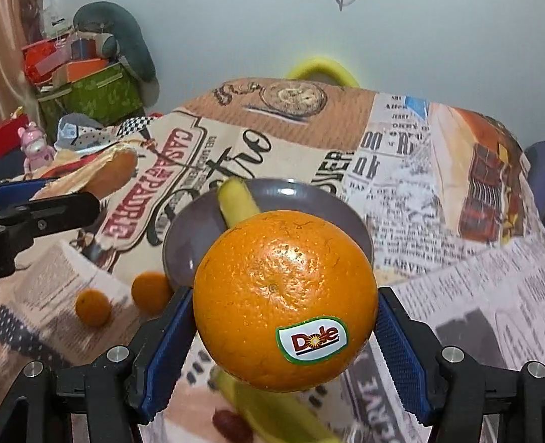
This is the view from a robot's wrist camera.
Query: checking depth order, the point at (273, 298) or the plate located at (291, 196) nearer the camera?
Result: Closer: the point at (273, 298)
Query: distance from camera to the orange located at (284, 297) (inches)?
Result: 3.4 in, roughly.
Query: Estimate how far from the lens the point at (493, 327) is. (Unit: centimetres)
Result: It's about 21.2 cm away.
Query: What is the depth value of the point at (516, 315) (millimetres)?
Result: The point at (516, 315) sits about 214 mm away.
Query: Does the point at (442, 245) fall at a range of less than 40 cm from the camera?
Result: yes
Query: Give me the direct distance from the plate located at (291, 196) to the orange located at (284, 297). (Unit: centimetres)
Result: Close to 25.7 cm.
